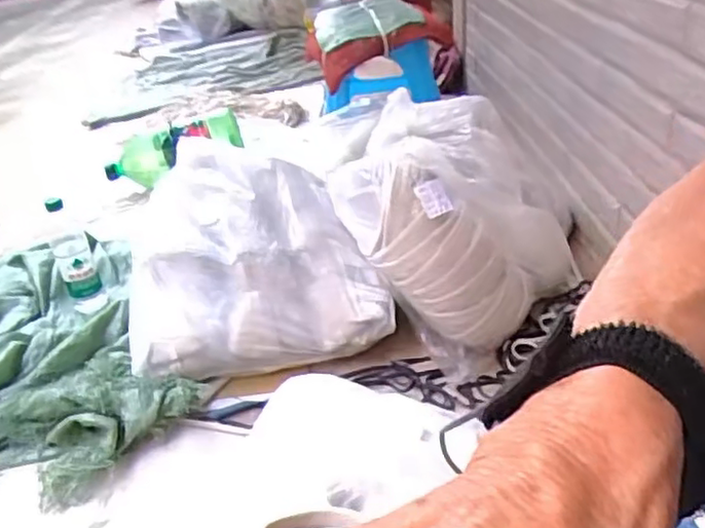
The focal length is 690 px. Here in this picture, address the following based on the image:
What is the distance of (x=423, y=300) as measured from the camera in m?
1.007

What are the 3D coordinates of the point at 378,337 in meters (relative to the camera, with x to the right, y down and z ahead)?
(0.041, 0.114, 1.065)

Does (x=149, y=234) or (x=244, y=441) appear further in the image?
(x=149, y=234)

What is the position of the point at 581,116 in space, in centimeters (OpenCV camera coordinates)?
(41.7, -26.9, 125.4)

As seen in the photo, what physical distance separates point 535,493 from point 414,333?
3.088ft

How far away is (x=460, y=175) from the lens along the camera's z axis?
1053 millimetres

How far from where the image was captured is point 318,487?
81.7 centimetres

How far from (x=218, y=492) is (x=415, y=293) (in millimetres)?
392

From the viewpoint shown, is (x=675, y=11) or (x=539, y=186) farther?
(x=539, y=186)

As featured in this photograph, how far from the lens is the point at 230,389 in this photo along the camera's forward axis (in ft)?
3.502

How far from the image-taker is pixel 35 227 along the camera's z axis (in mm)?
1766

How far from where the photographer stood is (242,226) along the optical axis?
3.623ft

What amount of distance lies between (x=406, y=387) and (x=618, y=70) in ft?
2.020

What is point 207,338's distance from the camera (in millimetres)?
1036

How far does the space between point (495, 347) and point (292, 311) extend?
1.035 ft

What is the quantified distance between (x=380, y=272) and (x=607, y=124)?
459mm

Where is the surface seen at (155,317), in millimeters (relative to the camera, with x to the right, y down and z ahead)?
(-309, 85, 1079)

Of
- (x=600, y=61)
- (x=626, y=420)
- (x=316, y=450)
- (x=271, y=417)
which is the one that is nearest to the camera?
(x=626, y=420)

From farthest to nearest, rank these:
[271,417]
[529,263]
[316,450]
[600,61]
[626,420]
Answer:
[600,61], [529,263], [271,417], [316,450], [626,420]

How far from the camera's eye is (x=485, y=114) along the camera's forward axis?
1178 millimetres

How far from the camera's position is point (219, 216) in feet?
3.682

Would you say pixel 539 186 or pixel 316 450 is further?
pixel 539 186

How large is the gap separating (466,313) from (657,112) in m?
0.384
